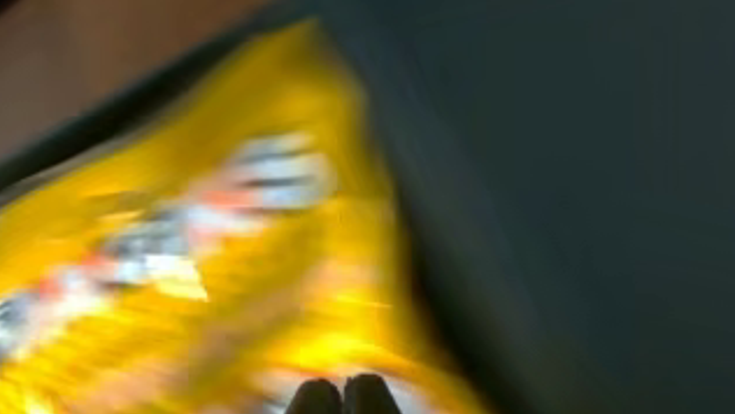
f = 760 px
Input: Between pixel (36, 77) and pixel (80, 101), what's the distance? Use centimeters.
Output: I'd say 1.9 centimeters.
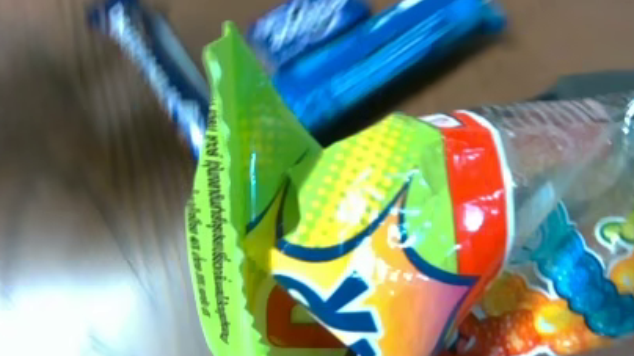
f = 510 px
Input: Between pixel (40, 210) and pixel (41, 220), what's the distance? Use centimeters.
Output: I'd say 0.6 centimeters.
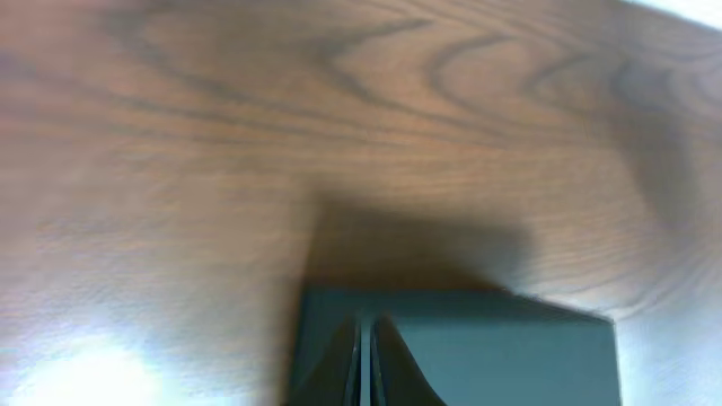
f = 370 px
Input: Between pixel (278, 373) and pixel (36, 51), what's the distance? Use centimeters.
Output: I'd say 22.4 centimeters.
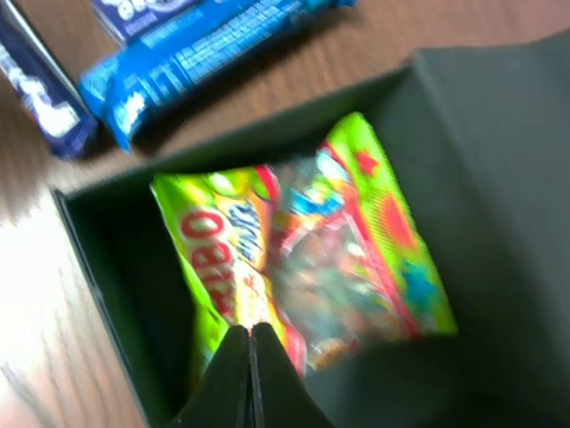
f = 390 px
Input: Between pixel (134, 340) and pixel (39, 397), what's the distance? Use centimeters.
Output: I'd say 8.2 centimeters.
